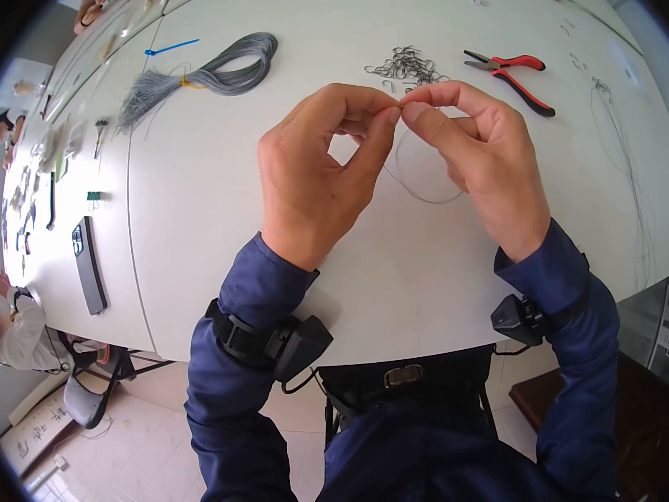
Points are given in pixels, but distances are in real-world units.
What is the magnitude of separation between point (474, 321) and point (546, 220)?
0.446ft

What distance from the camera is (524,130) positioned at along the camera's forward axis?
0.388ft

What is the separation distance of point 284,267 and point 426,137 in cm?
12.5

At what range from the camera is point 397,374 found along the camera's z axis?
368 mm

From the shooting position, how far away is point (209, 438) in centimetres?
19.1

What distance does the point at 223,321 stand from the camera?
7.32 inches

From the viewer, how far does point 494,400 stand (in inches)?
38.29

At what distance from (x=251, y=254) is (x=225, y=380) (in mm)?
117

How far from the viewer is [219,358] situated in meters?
0.191

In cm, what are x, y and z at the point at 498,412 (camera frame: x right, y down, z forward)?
(89.2, 87.4, 97.8)

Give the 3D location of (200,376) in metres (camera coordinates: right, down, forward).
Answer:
(-0.127, 0.114, 0.195)

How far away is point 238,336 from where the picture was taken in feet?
0.605

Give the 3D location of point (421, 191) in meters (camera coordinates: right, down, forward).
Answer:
(0.077, -0.053, 0.215)

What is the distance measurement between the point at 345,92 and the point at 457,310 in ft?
0.701

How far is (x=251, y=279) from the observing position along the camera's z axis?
6.94 inches

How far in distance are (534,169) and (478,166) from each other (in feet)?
0.149

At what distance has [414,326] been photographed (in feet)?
0.762
